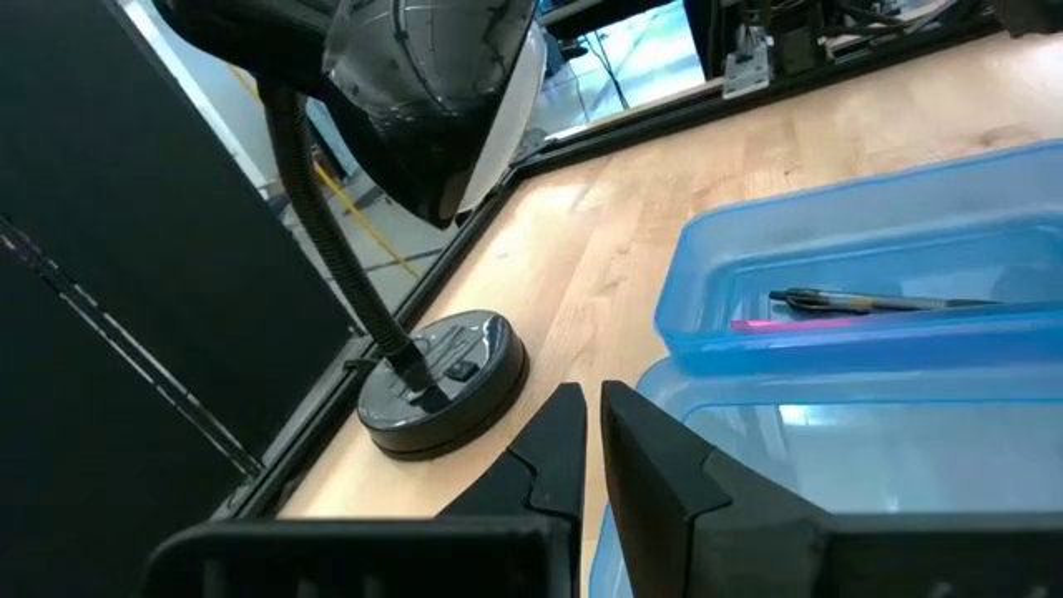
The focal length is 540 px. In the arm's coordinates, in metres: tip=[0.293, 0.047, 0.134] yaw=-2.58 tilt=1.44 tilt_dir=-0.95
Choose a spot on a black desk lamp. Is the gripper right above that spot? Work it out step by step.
Black desk lamp: at (407, 63)
Where the gripper would land: below the picture
Offset right in the picture ~ -0.042 m
Offset up in the picture ~ 0.167 m
Picture right, in the arm's axes = (cos(yaw), sin(yaw)) = (cos(-2.58), sin(-2.58)) = (-0.846, -0.533)
Picture up, in the arm's axes = (-sin(yaw), cos(yaw)) = (0.533, -0.846)
Move = offset right * picture right + offset up * picture up = -0.042 * (-0.846, -0.533) + 0.167 * (0.533, -0.846) = (0.125, -0.119) m
Goal = tip + move = (0.293, 0.047) + (0.125, -0.119) = (0.418, -0.072) m
Distance to move = sqrt(0.125**2 + (-0.119)**2) = 0.173 m
Lined up (within 0.02 m)? 0.173 >= 0.02, so no
